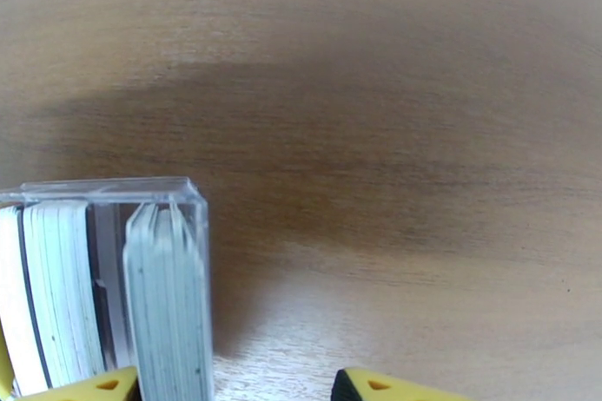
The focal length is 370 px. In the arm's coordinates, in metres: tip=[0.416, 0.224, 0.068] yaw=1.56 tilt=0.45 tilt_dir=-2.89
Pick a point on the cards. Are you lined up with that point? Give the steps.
Cards: pixel (166, 305)
Spot straight below the gripper: (277, 306)
Error right in the image ≈ -0.016 m
Error up in the image ≈ 0.028 m
Image right, in the arm's axes = (cos(yaw), sin(yaw)) = (cos(1.56), sin(1.56)) = (0.011, 1.000)
Image up, in the arm's axes = (-sin(yaw), cos(yaw)) = (-1.000, 0.011)
Move = error right * image right + error up * image up = -0.016 * (0.011, 1.000) + 0.028 * (-1.000, 0.011) = (-0.028, -0.016) m
Target = tip + move = (0.416, 0.224) + (-0.028, -0.016) = (0.388, 0.208) m
Distance to move = sqrt((-0.028)^2 + (-0.016)^2) = 0.032 m
Lined up (within 0.02 m)? 0.032 >= 0.02, so no
